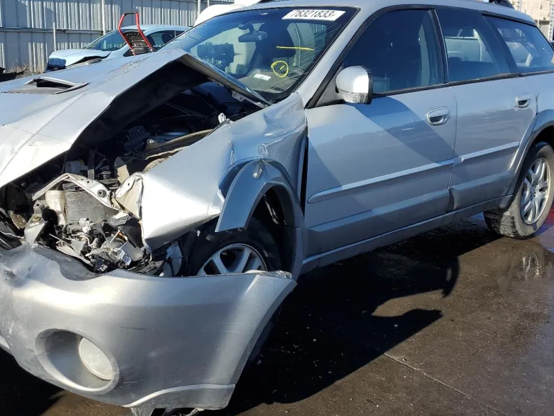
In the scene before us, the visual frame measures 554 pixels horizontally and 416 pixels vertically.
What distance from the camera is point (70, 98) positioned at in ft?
8.13

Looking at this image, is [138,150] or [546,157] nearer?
[138,150]

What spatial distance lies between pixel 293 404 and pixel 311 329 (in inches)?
27.3

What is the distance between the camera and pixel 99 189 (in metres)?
2.30

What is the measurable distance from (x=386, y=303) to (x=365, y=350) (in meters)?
0.63

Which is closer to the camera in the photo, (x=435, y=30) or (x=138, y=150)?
(x=138, y=150)

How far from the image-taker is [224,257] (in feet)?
8.40

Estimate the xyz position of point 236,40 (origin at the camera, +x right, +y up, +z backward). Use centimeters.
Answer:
(-25, 104, -361)

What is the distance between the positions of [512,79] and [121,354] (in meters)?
3.55

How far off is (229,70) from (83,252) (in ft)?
5.44

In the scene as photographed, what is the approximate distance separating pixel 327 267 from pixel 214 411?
1809mm

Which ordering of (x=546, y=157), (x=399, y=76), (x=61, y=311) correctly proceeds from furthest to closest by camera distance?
(x=546, y=157)
(x=399, y=76)
(x=61, y=311)

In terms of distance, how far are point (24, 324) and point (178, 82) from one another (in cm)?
126

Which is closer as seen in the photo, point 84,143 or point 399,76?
point 84,143

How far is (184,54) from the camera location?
8.59ft

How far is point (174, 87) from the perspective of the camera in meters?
2.67

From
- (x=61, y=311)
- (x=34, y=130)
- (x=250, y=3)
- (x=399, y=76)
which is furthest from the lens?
(x=250, y=3)

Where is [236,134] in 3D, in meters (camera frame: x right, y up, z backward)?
(-0.17, 0.31, -2.46)

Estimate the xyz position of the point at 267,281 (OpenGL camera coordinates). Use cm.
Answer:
(-4, -27, -216)

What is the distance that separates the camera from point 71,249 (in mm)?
2192

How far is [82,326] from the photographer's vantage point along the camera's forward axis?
1.91 meters

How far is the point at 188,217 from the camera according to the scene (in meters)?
2.07

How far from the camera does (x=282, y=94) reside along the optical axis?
2979 millimetres
